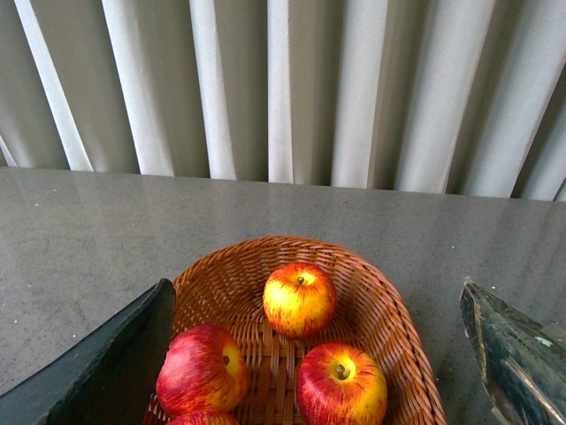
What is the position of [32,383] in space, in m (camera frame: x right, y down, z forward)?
(-0.044, 0.029, 0.062)

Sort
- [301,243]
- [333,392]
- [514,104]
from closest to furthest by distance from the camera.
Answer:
[333,392]
[301,243]
[514,104]

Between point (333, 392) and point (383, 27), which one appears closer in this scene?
point (333, 392)

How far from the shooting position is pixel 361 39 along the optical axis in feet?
1.794

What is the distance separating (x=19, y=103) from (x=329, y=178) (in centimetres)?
63.2

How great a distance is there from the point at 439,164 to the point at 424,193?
0.196ft

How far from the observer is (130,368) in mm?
76

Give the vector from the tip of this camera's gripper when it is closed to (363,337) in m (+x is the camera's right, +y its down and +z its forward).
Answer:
(0.074, 0.101, 0.259)

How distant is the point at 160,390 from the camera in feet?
0.846

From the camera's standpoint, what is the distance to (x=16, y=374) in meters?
0.348

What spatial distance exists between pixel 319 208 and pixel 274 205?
8.0cm

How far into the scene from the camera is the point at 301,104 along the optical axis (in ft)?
2.007

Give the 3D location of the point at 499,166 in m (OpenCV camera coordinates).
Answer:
(0.399, -0.094, 0.645)

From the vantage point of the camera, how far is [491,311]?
3.32 inches

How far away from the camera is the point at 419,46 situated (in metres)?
0.575

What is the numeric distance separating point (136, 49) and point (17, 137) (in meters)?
0.357

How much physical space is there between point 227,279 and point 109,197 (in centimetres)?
38.2

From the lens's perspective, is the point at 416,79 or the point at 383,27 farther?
the point at 416,79

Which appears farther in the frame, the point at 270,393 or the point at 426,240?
the point at 426,240

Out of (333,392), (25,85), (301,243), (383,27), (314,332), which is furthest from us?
(25,85)

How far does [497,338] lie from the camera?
0.269ft

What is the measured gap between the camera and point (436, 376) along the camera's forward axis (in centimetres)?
34.1

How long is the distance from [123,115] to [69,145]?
133 millimetres

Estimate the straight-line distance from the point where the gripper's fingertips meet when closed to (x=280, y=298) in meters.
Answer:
0.242

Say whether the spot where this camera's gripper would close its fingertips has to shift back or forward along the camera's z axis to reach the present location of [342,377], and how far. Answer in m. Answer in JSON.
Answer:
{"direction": "forward", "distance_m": 0.167}

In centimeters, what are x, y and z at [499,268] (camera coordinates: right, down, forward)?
(29.9, 7.0, 48.3)

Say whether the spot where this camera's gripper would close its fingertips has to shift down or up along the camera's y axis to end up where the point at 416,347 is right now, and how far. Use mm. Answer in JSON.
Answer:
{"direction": "down", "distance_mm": 84}
